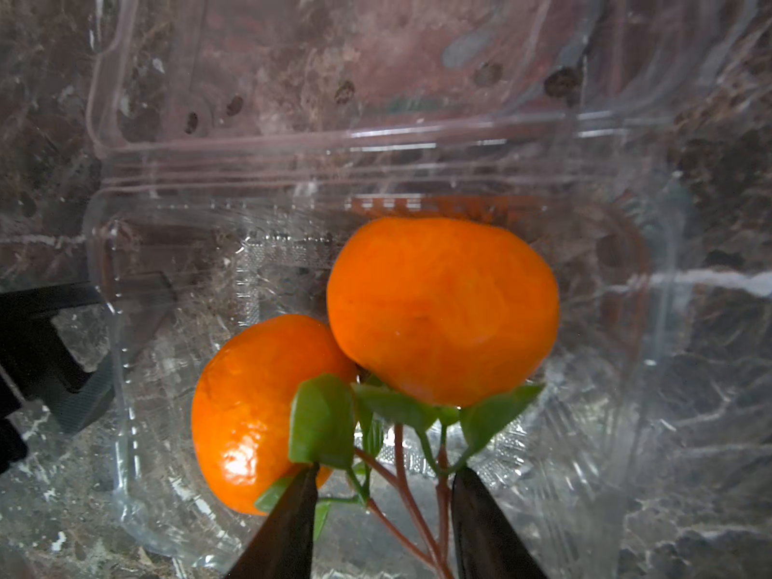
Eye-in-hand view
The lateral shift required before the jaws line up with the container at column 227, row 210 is 3.1 in to the left.
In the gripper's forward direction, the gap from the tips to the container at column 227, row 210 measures 3.9 in.
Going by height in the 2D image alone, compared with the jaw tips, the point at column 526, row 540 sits lower.
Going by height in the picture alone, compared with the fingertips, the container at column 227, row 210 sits higher.
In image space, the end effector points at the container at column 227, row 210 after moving up.
